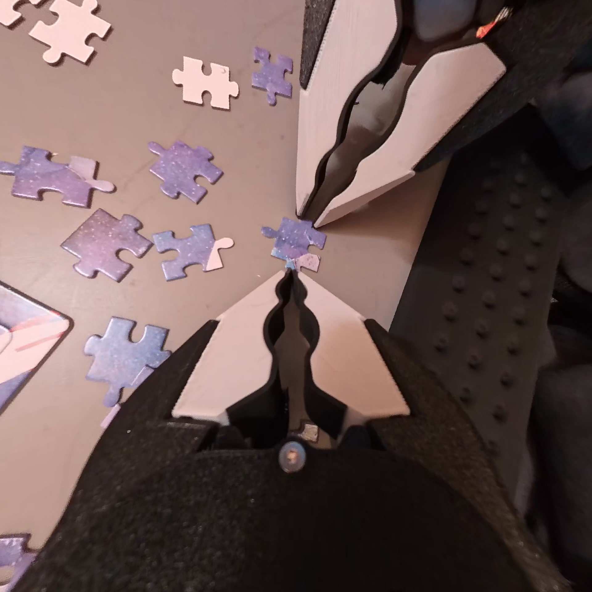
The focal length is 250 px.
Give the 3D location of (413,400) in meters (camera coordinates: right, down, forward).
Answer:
(0.032, 0.028, 0.067)

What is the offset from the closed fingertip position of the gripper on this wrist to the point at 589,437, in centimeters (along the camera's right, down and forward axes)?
(18.1, 10.2, 0.1)

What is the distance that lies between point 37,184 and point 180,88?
0.10 m

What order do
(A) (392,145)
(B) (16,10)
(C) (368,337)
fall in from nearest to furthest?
(C) (368,337) → (A) (392,145) → (B) (16,10)

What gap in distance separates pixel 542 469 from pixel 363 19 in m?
0.28

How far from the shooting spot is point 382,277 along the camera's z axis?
0.570 ft

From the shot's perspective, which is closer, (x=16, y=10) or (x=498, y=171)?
(x=16, y=10)

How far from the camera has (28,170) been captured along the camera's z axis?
0.406 feet

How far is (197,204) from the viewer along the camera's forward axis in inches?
5.75

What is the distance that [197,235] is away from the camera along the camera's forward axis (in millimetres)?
142

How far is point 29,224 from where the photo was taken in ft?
0.40

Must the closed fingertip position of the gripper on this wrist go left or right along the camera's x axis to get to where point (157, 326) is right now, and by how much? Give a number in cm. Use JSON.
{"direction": "left", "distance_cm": 7.3}

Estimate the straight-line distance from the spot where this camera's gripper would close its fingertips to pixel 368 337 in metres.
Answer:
0.08

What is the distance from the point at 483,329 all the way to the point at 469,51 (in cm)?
14.4

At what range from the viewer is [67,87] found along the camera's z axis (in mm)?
135

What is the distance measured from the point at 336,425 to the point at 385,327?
11.0 centimetres

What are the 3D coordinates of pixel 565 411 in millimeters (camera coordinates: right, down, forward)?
(182, 78, 168)

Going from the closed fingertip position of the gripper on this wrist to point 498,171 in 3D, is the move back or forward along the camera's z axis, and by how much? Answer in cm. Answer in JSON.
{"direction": "forward", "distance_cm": 3.9}

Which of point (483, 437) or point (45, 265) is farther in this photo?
point (483, 437)

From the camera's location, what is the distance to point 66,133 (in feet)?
0.43

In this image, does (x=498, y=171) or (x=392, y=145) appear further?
(x=498, y=171)

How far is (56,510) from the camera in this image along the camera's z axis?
0.357 ft

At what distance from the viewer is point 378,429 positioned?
60 mm

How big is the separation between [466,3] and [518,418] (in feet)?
0.67

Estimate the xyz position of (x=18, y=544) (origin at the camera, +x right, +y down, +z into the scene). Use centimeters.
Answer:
(-11.6, 10.4, 10.4)

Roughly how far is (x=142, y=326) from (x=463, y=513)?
14.0cm

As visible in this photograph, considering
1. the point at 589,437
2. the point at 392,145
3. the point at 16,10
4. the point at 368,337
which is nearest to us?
the point at 368,337
